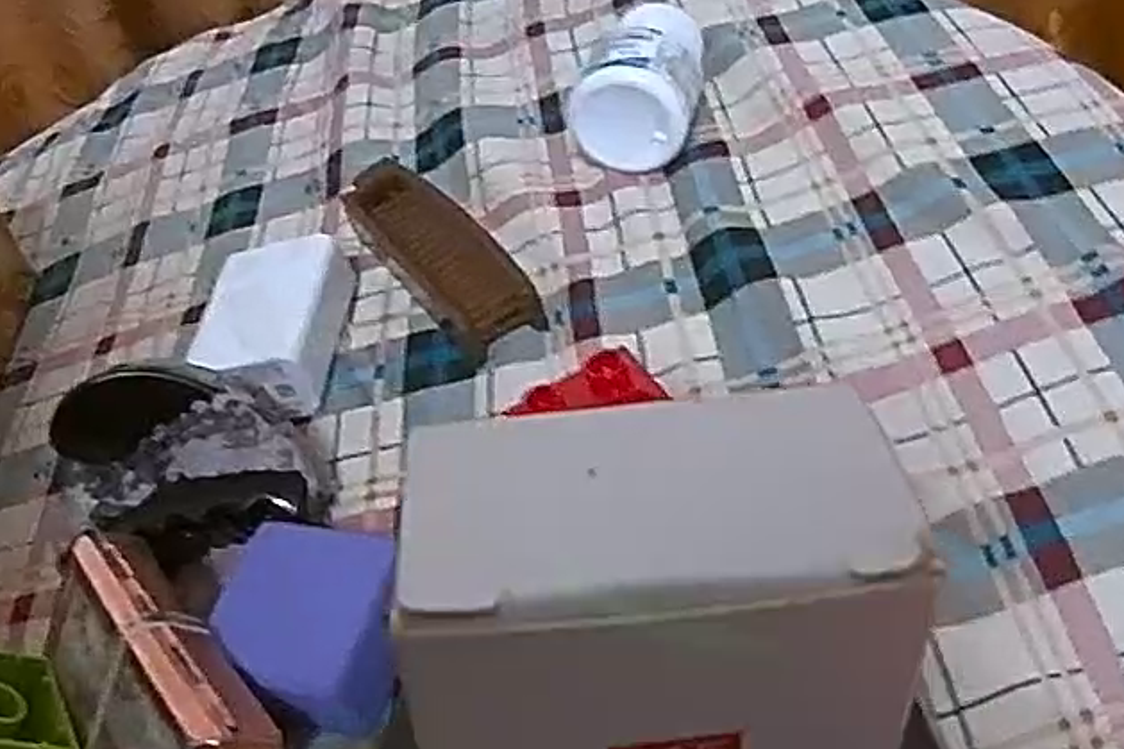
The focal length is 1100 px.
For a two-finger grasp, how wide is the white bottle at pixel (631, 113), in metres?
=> 0.032 metres, roughly.
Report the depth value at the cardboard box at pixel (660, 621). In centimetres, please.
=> That's 8.0 centimetres.
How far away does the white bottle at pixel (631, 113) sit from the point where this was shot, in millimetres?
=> Maybe 307 millimetres.
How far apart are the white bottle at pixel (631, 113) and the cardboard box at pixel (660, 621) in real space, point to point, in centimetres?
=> I get 24.9 centimetres.
